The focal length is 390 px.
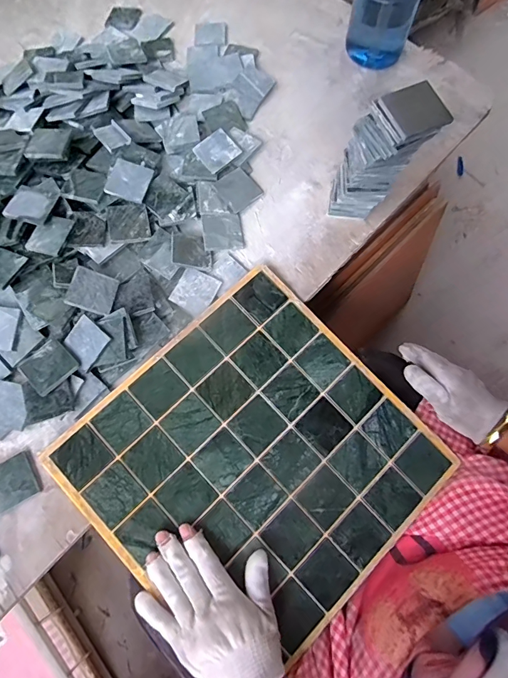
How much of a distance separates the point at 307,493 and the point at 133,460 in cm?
19.0

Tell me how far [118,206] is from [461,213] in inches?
36.46

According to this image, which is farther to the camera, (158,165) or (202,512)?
(158,165)

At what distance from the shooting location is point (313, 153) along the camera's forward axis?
53.9 centimetres

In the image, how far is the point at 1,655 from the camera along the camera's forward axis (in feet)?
2.513

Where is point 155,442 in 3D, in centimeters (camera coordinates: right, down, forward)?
(-10.7, 11.3, 42.9)

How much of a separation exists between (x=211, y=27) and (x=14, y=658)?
1.177 metres

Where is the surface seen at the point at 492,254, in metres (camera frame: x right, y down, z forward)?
(0.628, -0.221, 1.039)

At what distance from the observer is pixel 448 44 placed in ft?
4.083

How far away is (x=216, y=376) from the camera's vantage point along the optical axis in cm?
44.5

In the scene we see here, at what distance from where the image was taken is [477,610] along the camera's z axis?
330mm

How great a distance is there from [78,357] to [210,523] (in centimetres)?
23.2

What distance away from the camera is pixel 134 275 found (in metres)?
0.489

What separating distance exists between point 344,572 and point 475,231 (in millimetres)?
966

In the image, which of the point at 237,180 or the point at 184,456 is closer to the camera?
the point at 184,456

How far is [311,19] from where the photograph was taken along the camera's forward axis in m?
0.612

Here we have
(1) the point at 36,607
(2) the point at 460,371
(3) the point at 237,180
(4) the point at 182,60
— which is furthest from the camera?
(1) the point at 36,607

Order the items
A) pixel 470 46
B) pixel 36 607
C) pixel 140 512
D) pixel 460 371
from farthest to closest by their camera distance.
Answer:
pixel 470 46 → pixel 36 607 → pixel 460 371 → pixel 140 512

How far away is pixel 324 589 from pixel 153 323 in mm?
338

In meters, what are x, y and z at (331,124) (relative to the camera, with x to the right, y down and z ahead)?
(0.109, -0.301, 0.556)

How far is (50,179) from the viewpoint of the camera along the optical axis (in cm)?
49.8

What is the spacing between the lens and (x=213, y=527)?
413mm
